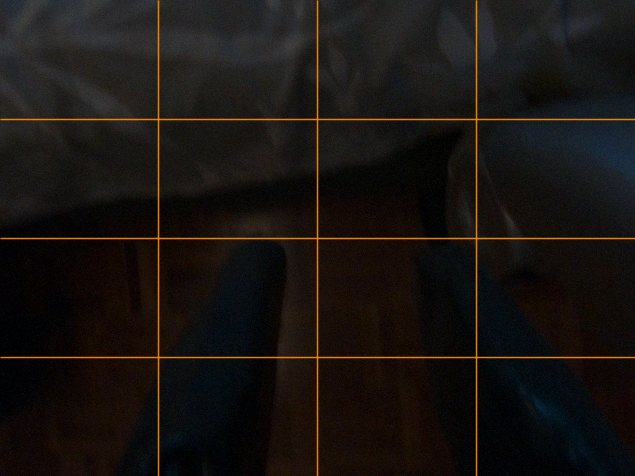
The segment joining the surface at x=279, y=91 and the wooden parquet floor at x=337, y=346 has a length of 53.6 centimetres.
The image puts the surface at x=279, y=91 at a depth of 21.8 centimetres.
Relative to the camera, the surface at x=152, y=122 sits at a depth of 24.0 centimetres.
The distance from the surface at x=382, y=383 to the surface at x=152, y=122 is 57.7 centimetres.
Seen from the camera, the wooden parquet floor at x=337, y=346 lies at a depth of 68.0 centimetres.
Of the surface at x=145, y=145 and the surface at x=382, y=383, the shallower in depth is the surface at x=145, y=145.
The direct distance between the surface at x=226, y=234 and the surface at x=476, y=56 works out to 57.0 centimetres.
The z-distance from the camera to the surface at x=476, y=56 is 19.7 centimetres.
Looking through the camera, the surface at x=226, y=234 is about 70.8 centimetres away.
